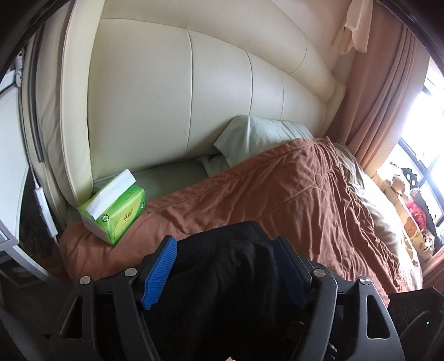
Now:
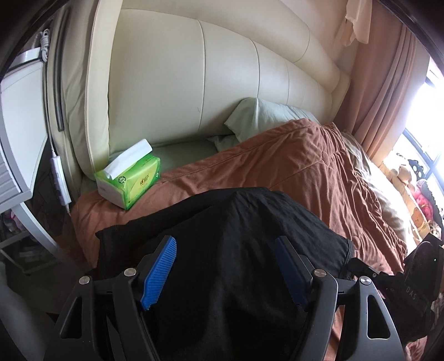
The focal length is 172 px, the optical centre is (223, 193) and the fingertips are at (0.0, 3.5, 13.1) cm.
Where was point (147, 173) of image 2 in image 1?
[131, 206]
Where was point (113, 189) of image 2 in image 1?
[97, 226]
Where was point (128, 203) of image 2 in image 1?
[113, 239]
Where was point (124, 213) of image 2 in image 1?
[110, 249]
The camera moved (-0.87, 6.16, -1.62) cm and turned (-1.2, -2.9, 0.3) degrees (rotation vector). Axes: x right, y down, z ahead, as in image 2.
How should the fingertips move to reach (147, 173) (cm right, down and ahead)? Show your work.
Same point in image 1: (131, 206)
Lens distortion: too large to triangulate
Depth ≈ 32.3 cm
Right of the camera ≈ -15.3 cm
Down from the camera ≈ -4.0 cm
From the fingertips = (right, down, depth) - fingertips = (-15.3, -4.0, 32.3) - (0.0, 3.5, 13.1) = (-15.3, -7.5, 19.2) cm
Would closing now pinch that exact spot? no
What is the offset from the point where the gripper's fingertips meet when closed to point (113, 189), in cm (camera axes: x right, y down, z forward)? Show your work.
Same point in image 1: (97, 226)
Lens distortion: too large to triangulate
Depth ≈ 26.7 cm
Right of the camera ≈ -20.1 cm
Down from the camera ≈ -0.7 cm
From the fingertips = (right, down, depth) - fingertips = (-20.1, -0.7, 26.7) - (0.0, 3.5, 13.1) = (-20.1, -4.2, 13.6) cm
Would closing now pinch that exact spot? no
